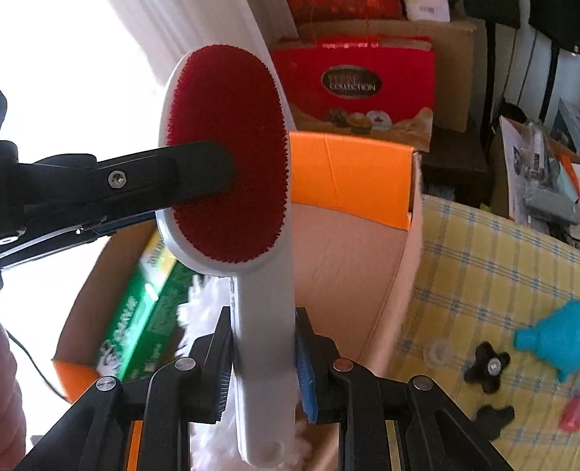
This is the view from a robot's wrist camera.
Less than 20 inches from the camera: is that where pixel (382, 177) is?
yes
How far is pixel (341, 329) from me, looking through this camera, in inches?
about 8.2 inches
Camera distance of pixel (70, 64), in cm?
about 18.3 centimetres
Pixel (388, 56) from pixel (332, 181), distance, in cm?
about 32.0 centimetres
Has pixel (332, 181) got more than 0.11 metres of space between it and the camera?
yes
